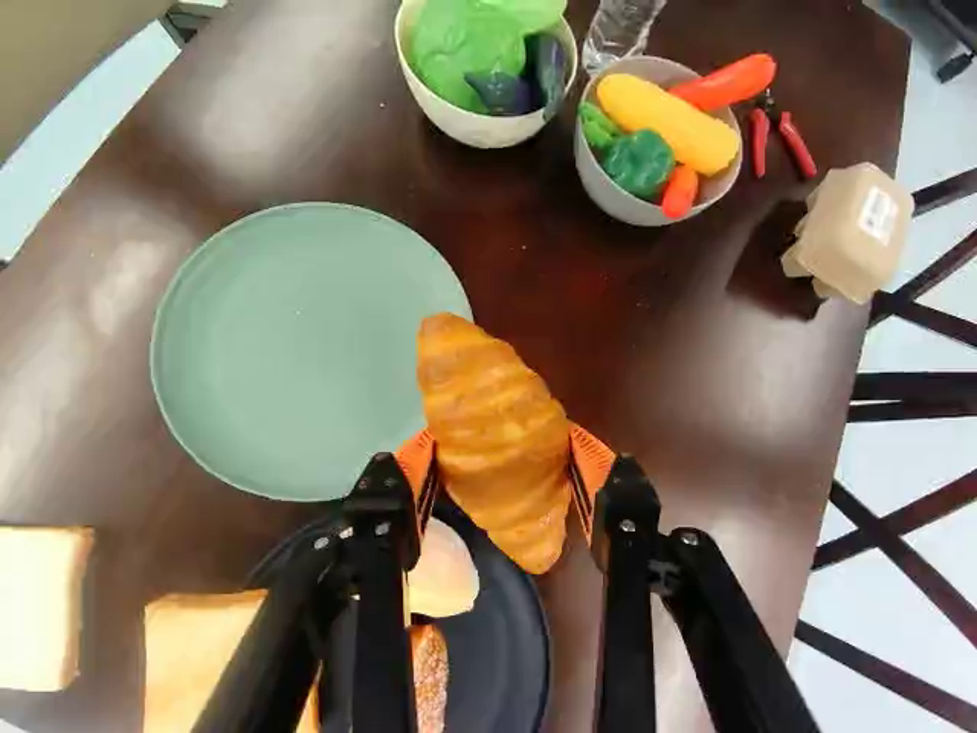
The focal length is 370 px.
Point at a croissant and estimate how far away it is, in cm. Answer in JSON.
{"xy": [493, 442], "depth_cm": 15.7}
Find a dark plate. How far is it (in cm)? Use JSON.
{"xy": [512, 658], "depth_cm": 30.3}
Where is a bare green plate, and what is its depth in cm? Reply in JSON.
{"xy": [290, 350], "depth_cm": 32.3}
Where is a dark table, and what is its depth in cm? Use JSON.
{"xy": [611, 300], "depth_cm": 38.0}
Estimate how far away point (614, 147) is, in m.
0.342
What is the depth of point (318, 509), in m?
0.304
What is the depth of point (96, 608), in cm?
26.6
